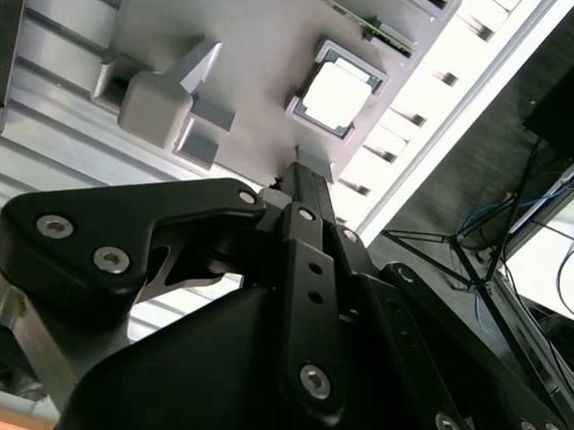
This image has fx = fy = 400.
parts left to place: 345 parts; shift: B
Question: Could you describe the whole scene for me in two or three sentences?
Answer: A black robotic gripper with visible metal screws reaches over a grey fixture with a small square part, bright and shiny on top, sitting in a recess. Ridged, light-coloured metal surfaces surround the fixture. On the right, there is a dark floor with a black stand and some blue cables.

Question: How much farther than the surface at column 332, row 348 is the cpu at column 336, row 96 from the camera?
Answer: 23.5cm, approximately.

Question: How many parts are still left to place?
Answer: There are 345 parts left to place.

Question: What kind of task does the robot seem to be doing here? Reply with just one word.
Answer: Assembly

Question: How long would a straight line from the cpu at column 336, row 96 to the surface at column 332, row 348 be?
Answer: Roughly 26.4cm in a straight line.

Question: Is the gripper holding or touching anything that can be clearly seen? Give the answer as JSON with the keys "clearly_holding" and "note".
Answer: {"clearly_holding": false, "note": "No object can be clearly seen in the grip; the fingertips are close to the grey fixture."}

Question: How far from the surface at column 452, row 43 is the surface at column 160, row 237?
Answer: 30.2cm or so.

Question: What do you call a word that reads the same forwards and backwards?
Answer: A palindrome

